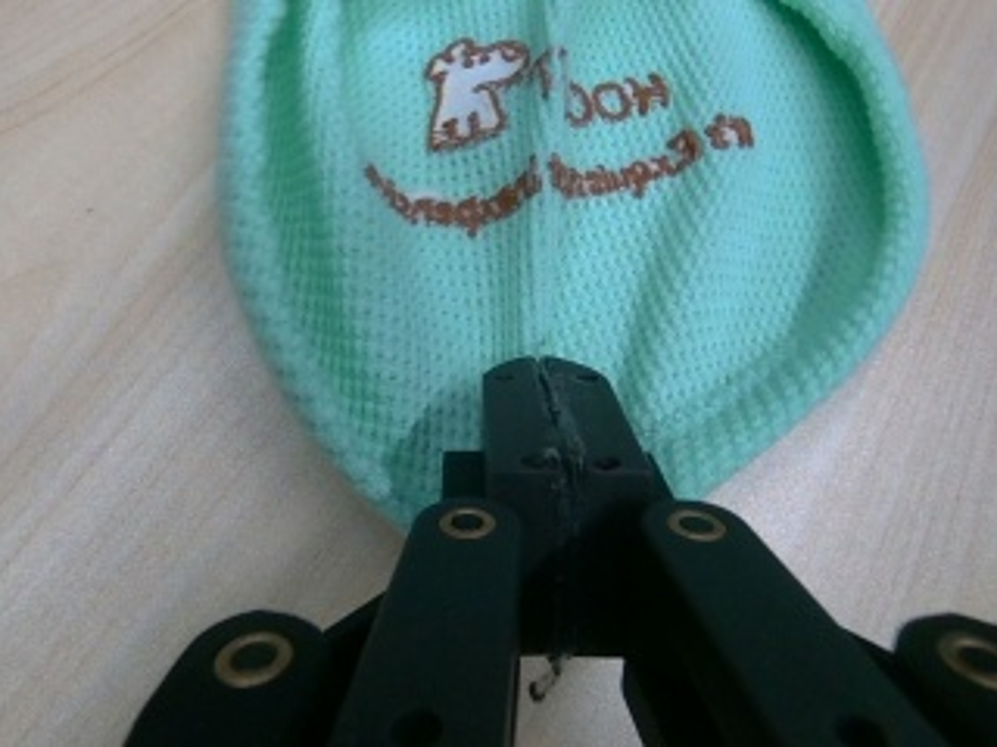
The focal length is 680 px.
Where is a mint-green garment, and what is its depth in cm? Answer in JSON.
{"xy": [602, 182], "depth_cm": 11.3}
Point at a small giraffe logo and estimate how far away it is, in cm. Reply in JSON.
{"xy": [472, 70], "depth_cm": 11.8}
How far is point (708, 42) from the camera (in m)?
0.125
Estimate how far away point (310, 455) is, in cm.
10.5
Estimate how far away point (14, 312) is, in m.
0.113
